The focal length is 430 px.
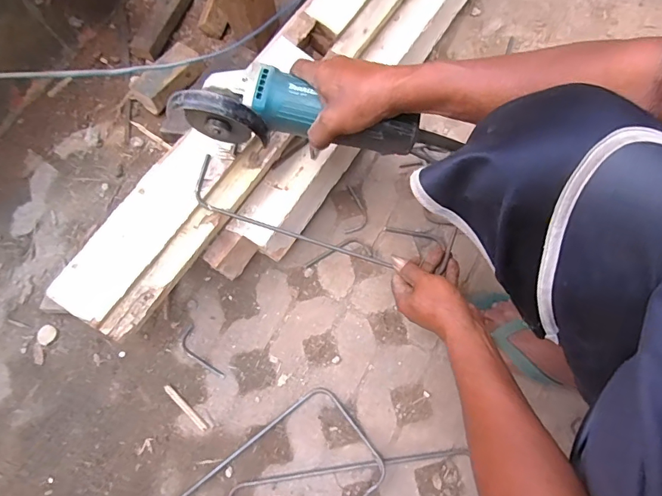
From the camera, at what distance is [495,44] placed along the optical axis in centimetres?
77.5

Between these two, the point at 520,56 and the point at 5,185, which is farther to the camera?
the point at 5,185

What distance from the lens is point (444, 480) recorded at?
1.937ft

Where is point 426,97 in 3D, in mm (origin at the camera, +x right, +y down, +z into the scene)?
(91, -144, 410)

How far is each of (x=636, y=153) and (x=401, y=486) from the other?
1.661 feet

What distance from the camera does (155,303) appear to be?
0.568m

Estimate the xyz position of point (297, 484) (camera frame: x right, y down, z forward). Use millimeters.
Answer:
(-46, 329, 599)

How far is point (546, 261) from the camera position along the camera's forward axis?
30.6 centimetres

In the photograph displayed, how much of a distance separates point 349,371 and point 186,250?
293 mm

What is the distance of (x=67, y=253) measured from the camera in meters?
0.707

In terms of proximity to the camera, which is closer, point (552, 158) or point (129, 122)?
point (552, 158)

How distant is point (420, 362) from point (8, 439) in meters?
0.616

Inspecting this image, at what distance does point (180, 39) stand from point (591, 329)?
0.836 meters

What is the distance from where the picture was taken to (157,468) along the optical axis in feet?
2.006

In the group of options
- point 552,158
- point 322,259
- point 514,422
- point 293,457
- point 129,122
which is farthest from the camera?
point 129,122

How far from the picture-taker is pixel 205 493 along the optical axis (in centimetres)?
60.1

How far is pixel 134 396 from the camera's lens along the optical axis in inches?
25.31

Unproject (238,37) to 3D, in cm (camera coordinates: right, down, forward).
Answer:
(-15.6, -35.7, 72.8)

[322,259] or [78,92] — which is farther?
[78,92]

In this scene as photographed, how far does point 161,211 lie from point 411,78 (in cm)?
35.7

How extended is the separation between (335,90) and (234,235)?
0.272 meters

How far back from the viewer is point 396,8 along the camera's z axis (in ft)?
2.282

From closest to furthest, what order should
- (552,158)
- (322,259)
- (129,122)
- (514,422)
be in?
(552,158) < (514,422) < (322,259) < (129,122)
